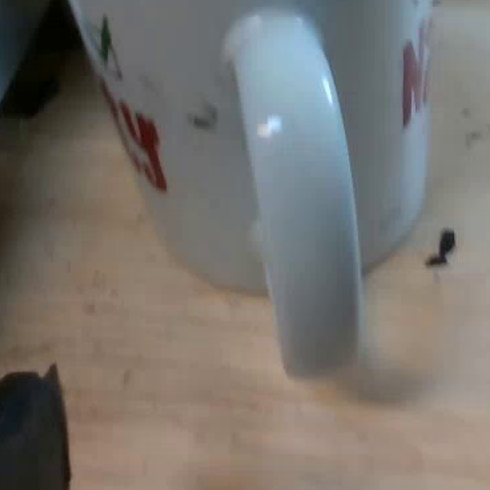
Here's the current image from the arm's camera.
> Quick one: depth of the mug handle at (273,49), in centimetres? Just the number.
14
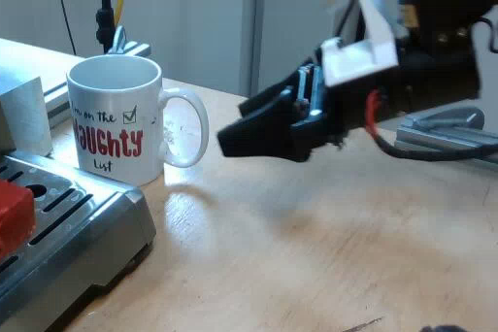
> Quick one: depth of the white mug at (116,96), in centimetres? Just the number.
47
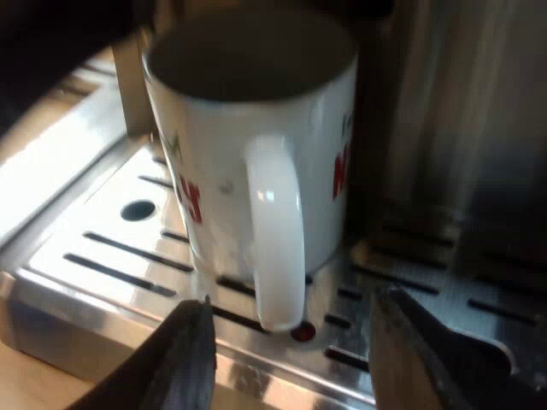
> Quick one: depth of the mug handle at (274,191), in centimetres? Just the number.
16
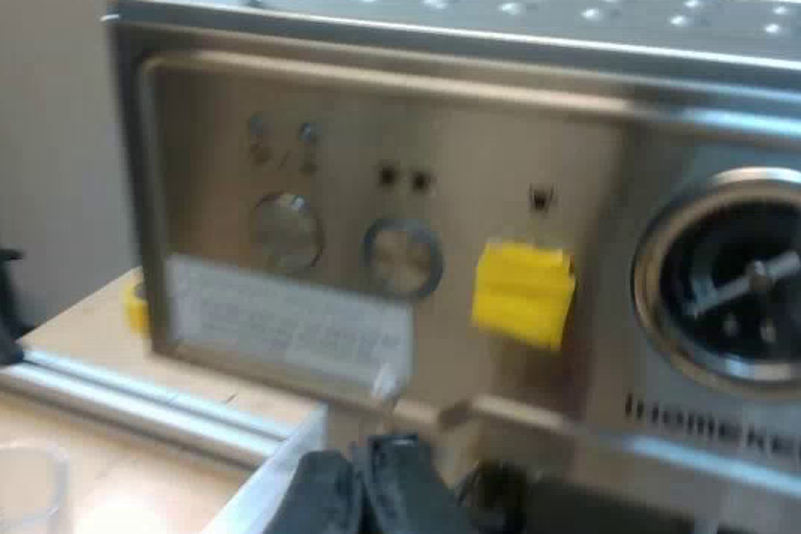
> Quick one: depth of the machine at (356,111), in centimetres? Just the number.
20
